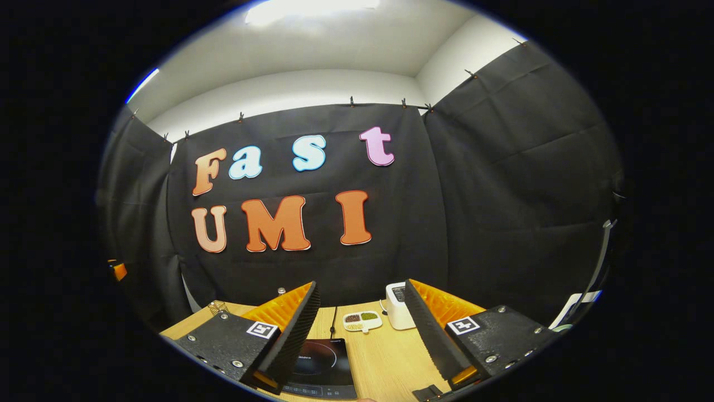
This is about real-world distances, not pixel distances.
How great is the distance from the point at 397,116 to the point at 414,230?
33.79 inches

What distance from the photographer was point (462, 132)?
2.640 ft

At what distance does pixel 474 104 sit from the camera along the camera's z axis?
63.9cm

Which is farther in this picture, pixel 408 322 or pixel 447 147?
pixel 447 147

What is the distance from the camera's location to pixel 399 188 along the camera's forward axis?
97.1 centimetres

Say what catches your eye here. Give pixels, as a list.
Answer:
- wire rack (218, 307)
- induction cooktop (326, 362)
- dark cable (332, 327)

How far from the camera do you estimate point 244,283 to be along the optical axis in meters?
0.789

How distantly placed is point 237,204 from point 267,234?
26.2 centimetres

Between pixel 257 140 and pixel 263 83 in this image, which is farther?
pixel 263 83

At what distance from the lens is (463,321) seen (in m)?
0.063

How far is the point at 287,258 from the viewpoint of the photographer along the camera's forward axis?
841mm

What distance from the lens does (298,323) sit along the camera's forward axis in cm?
8.4

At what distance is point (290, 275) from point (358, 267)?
37.0cm

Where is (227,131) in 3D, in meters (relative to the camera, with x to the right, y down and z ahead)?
(-0.898, -0.584, 0.891)

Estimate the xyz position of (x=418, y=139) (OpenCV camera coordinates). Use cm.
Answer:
(39.4, -48.5, 103.6)

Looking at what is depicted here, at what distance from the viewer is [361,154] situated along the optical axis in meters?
0.963

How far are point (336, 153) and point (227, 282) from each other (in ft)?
3.634

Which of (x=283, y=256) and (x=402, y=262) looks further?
(x=402, y=262)
